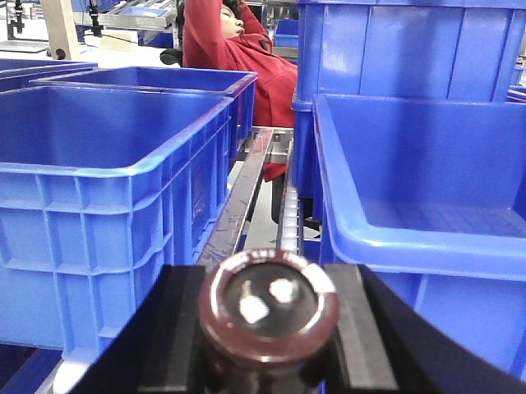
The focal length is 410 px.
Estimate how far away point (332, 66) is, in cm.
63.8
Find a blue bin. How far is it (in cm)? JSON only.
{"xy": [113, 174], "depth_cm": 27.0}
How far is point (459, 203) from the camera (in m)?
0.629
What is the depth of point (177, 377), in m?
0.069
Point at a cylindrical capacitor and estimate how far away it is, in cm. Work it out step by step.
Location: (269, 301)
Endpoints: (200, 321), (336, 321)
Size in the image = 336 - 200 = 136 px
Real size: about 2.7 cm
Depth = focal length * real size / size in the image = 410 * 2.7 / 136 = 8.1 cm
